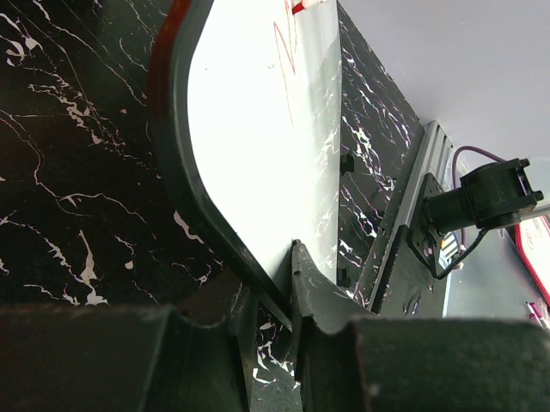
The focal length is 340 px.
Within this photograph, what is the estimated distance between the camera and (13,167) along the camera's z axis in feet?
0.685

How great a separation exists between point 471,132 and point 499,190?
1.175 feet

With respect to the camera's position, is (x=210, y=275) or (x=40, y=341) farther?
(x=210, y=275)

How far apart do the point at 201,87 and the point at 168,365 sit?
0.065m

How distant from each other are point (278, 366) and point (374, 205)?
10.65 inches

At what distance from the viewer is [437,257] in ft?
1.698

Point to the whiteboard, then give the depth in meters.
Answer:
[249,130], 0.112 meters

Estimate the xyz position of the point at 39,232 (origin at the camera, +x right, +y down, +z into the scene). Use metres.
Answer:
(-0.147, 0.014, 0.206)

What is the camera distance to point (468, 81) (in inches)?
26.83

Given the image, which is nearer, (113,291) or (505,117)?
(113,291)

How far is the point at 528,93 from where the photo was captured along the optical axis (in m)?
0.657

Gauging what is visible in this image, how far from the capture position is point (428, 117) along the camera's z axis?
764 mm

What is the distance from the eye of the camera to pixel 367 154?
1.662 ft

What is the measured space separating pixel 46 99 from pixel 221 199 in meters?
0.223

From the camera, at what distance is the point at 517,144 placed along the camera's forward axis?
0.730 m

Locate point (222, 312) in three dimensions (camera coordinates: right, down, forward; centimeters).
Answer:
(-1.3, 2.4, 7.8)

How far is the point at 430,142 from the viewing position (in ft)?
2.246

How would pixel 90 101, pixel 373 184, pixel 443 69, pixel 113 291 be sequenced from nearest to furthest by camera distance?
pixel 113 291
pixel 90 101
pixel 373 184
pixel 443 69
